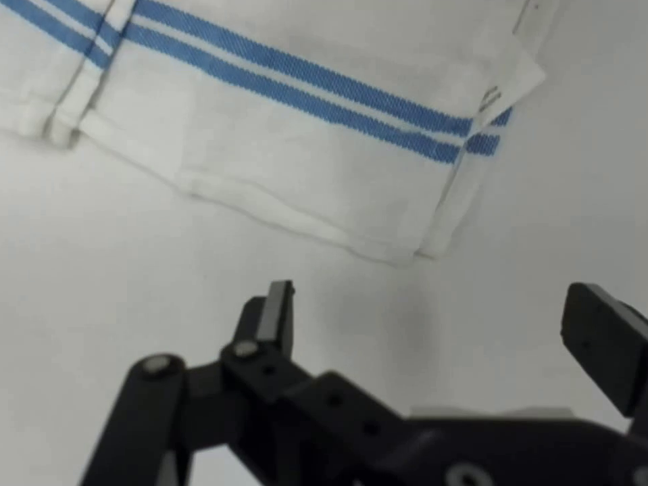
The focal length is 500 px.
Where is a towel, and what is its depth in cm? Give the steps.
Position in the image: (264, 128)
Opposite edges: (8, 131), (501, 131)
Apparent span = 501 − 8 = 493 px
Physical span ≈ 26.6 cm
Distance = focal length × physical span / apparent span = 500 × 26.6 / 493 = 27.0 cm
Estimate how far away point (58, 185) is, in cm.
31.5
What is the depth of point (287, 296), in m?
0.145
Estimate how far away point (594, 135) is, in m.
0.223
